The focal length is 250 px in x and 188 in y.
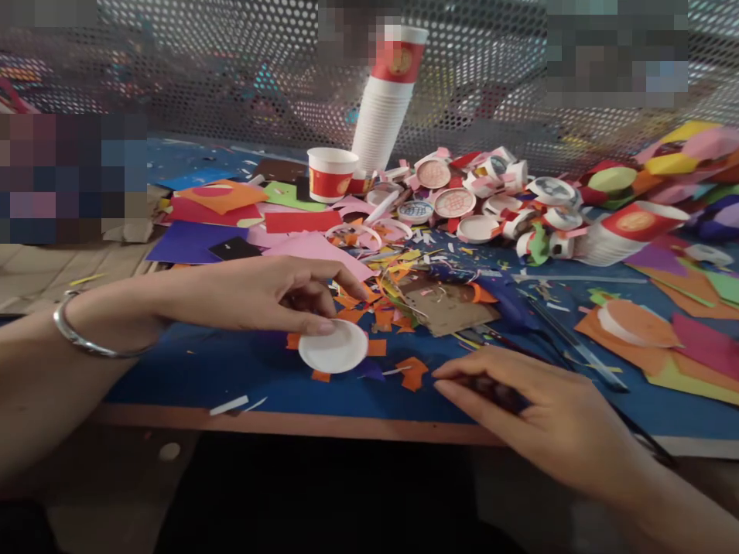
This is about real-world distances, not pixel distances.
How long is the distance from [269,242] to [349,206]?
0.15 metres

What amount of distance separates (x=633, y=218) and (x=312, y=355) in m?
0.44

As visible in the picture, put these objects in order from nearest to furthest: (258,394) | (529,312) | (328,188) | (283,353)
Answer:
(258,394) < (283,353) < (529,312) < (328,188)

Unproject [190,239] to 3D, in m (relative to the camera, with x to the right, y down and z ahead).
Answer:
(-0.202, -0.056, 0.256)

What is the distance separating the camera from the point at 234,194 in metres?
0.34

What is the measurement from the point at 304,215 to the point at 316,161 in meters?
0.09

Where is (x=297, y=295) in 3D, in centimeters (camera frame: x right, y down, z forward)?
(-6.5, 2.2, 21.6)

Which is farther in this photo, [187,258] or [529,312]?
[529,312]

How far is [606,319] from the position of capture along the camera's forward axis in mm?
326

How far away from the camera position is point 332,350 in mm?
193

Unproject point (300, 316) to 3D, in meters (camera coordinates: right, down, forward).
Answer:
(-0.048, 0.036, 0.169)

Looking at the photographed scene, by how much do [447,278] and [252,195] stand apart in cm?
30.7

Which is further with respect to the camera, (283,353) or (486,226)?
(486,226)

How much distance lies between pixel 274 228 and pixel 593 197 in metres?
0.59

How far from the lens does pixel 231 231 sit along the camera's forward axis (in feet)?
0.93

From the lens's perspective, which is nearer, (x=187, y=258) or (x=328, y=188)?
(x=187, y=258)

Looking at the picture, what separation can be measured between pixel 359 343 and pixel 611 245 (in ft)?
1.30

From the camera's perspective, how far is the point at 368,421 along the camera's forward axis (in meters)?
0.20

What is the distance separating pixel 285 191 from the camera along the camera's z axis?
37.9cm

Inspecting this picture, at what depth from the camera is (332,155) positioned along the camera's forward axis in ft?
1.11

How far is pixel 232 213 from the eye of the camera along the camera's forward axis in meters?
0.31

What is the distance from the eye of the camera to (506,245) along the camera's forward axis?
0.40 m

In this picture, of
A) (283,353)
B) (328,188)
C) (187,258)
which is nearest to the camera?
(283,353)
